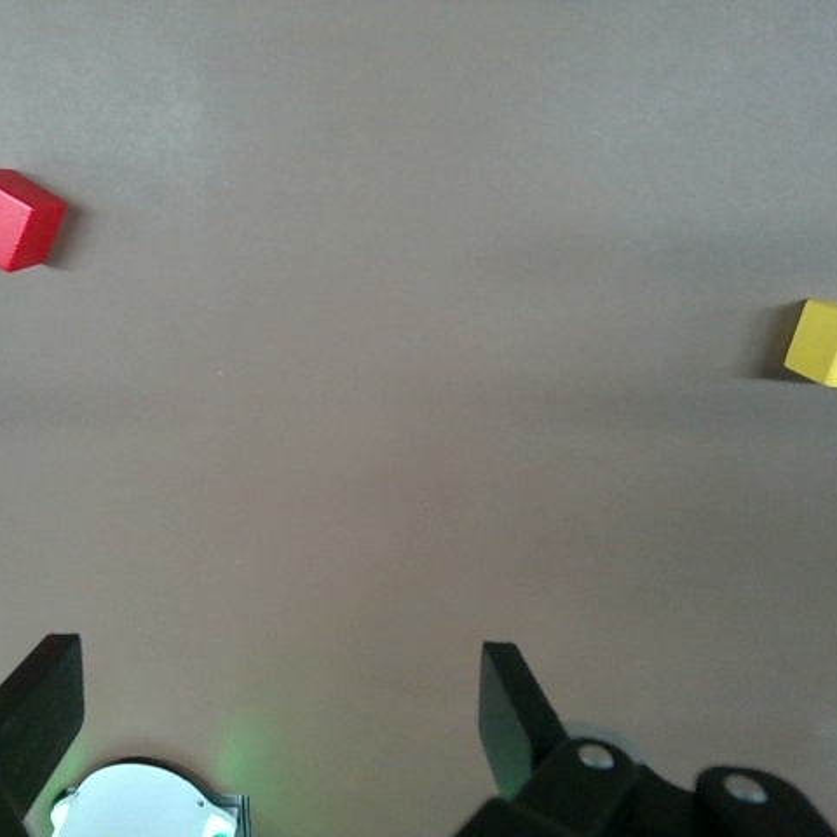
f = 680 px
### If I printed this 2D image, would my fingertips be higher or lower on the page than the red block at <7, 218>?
Lower

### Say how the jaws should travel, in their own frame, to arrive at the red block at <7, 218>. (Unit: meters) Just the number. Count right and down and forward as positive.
(-0.197, -0.173, 0.290)

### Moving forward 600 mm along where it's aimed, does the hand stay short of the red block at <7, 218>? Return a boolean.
False

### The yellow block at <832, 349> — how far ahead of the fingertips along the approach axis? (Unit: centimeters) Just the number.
28.0

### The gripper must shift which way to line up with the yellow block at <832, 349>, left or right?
right

